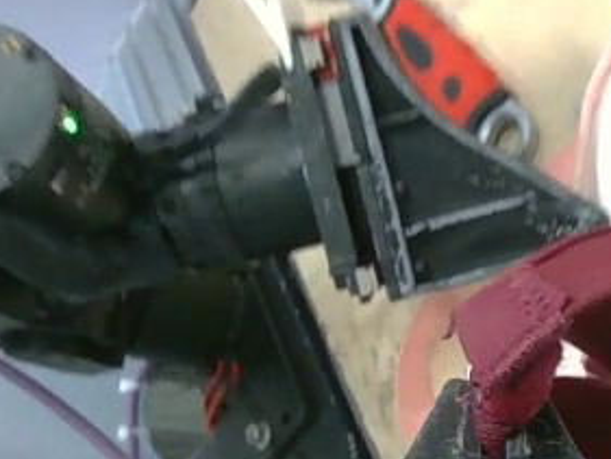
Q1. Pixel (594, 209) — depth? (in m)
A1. 0.34 meters

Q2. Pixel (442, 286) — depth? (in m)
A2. 0.34 meters

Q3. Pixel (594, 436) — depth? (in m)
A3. 0.14 meters

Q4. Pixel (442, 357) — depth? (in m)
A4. 0.42 meters

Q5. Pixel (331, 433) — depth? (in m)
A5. 0.47 meters

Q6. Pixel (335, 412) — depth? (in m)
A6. 0.47 meters

